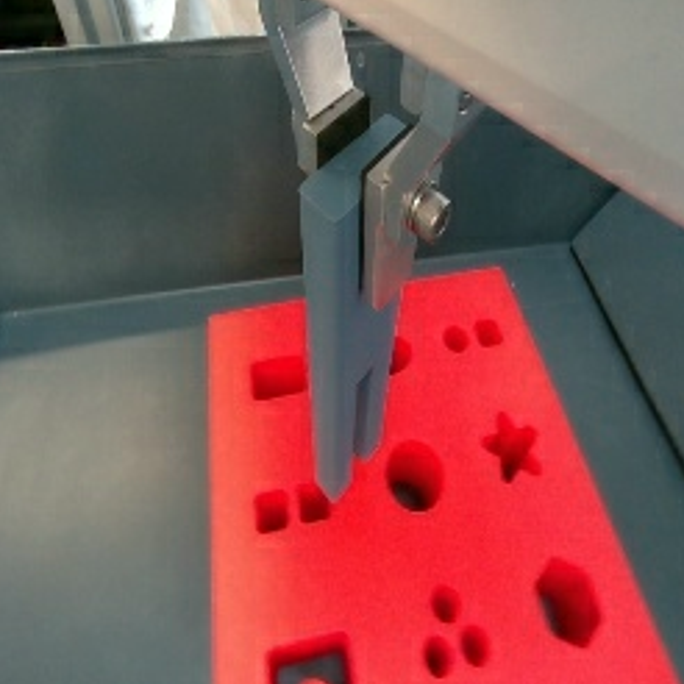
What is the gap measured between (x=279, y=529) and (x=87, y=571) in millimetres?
129

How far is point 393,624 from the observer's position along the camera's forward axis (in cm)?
22.5

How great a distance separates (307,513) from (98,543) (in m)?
0.144

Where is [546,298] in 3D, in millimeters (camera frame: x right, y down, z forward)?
(188, -30, 400)

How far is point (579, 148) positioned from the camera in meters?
0.070

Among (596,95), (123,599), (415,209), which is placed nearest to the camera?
(596,95)

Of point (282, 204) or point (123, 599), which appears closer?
point (123, 599)

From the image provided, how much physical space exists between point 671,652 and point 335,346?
0.914ft

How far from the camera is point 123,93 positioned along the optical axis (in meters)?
0.306

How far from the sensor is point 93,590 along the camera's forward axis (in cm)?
27.1

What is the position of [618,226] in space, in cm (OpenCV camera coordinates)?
(24.8, -7.8, 38.8)

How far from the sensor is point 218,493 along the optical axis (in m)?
0.253

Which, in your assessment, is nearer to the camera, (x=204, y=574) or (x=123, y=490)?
(x=204, y=574)

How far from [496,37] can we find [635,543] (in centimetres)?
32.4

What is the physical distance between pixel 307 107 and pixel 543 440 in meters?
0.230

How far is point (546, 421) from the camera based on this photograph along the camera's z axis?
0.284 meters

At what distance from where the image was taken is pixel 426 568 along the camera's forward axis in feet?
0.782

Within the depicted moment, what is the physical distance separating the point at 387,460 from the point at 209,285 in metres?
0.212

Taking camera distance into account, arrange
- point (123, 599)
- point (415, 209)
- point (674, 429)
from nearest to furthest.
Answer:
point (415, 209) → point (123, 599) → point (674, 429)

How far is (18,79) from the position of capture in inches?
11.41

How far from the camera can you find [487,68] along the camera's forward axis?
0.073 m

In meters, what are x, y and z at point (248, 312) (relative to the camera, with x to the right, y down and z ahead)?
(-0.068, -0.016, 0.315)
